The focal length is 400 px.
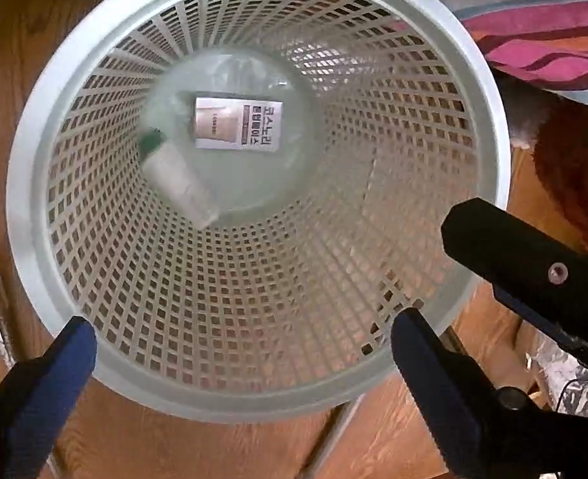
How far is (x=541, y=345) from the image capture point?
1.981ft

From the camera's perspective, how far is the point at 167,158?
334 millimetres

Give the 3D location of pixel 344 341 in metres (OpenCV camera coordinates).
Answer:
(0.035, 0.069, 0.261)

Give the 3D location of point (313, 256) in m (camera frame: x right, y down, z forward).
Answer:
(0.016, 0.014, 0.329)

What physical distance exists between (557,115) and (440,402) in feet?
1.10

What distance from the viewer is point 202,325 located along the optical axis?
0.860 ft

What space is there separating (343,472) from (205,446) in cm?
32.8

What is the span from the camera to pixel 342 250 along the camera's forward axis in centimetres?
31.4

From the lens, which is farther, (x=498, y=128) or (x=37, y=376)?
(x=498, y=128)

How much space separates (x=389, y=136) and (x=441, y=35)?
0.12 metres

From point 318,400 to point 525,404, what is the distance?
0.18 metres

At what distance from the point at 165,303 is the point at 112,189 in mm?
86

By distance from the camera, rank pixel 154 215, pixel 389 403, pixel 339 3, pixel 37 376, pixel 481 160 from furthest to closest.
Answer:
pixel 389 403 > pixel 154 215 > pixel 481 160 > pixel 339 3 > pixel 37 376

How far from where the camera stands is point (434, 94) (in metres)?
0.20

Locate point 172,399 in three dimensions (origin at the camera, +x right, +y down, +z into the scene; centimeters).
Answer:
(-6.6, 9.1, 20.5)

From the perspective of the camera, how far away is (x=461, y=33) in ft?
0.50

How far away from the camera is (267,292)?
30.9 centimetres

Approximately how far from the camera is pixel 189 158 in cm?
35.4

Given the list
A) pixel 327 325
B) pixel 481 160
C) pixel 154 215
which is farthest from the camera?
pixel 154 215

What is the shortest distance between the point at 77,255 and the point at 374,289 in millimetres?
192

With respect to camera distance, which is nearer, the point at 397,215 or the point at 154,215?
the point at 397,215

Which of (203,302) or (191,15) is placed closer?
(191,15)

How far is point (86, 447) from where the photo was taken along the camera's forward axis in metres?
0.53
